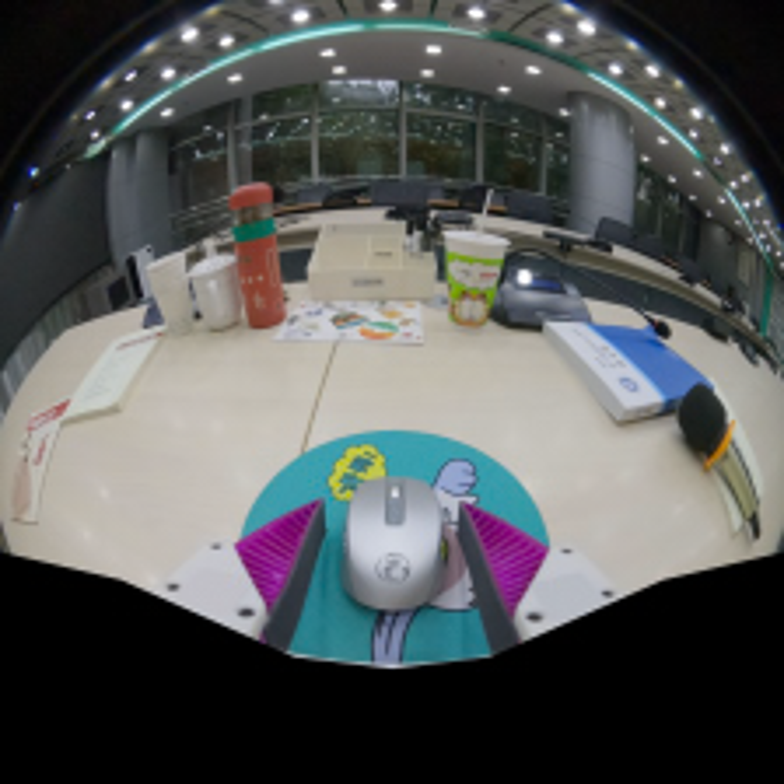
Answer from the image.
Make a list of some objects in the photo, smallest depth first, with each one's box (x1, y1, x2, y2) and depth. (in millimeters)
teal mouse pad: [242, 430, 550, 665]; 141 mm
silver computer mouse: [343, 476, 444, 609]; 155 mm
blue and white box: [542, 322, 710, 420]; 311 mm
green paper cup: [444, 231, 511, 326]; 356 mm
red thermos bottle: [231, 182, 287, 329]; 373 mm
white paper cup: [189, 256, 242, 329]; 382 mm
white paper cup: [147, 252, 192, 336]; 386 mm
colorful sticker sheet: [276, 301, 424, 346]; 446 mm
beige storage box: [308, 220, 438, 301]; 510 mm
black conference microphone: [542, 231, 672, 340]; 1327 mm

